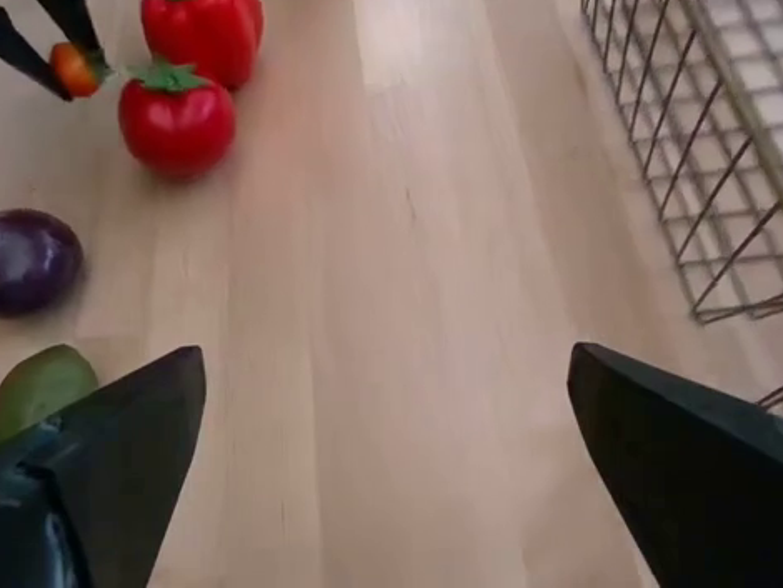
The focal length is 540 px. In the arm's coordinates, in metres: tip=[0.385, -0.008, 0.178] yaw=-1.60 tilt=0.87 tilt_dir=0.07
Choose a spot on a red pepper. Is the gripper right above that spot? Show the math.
Red pepper: at (204, 22)
Where the gripper would land: (393, 502)
Error right in the image ~ -0.100 m
Error up in the image ~ 0.267 m
Image right, in the arm's axes = (cos(yaw), sin(yaw)) = (cos(-1.60), sin(-1.60)) = (-0.029, -1.000)
Image up, in the arm's axes = (-sin(yaw), cos(yaw)) = (1.000, -0.029)
Move = error right * image right + error up * image up = -0.100 * (-0.029, -1.000) + 0.267 * (1.000, -0.029) = (0.270, 0.092) m
New position = tip + move = (0.385, -0.008) + (0.270, 0.092) = (0.655, 0.084) m
Length of the move = sqrt(0.270**2 + 0.092**2) = 0.285 m
Lined up (within 0.02 m)? 0.285 >= 0.02, so no
